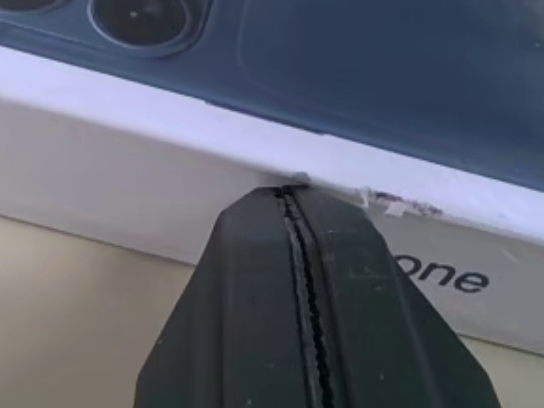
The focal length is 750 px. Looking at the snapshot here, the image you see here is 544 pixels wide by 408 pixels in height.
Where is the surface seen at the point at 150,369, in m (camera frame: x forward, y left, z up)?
(0.070, 0.011, -0.015)

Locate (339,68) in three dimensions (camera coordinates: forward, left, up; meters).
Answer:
(0.111, -0.010, 0.020)

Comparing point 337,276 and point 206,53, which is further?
point 206,53

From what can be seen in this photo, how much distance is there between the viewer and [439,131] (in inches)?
4.20

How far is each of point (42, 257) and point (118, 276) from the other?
0.013 meters

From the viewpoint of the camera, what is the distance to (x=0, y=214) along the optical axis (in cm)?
12.0

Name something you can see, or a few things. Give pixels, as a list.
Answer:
- lid (403, 10)

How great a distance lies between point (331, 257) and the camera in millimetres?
75

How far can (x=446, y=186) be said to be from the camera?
101mm

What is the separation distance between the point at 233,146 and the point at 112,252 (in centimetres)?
3.7

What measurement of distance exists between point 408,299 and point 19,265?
70 mm

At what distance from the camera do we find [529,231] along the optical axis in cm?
10.1

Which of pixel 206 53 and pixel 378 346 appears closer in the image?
pixel 378 346

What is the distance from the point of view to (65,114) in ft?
0.314

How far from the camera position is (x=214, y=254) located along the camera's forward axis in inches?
3.07

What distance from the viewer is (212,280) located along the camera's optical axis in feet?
0.244
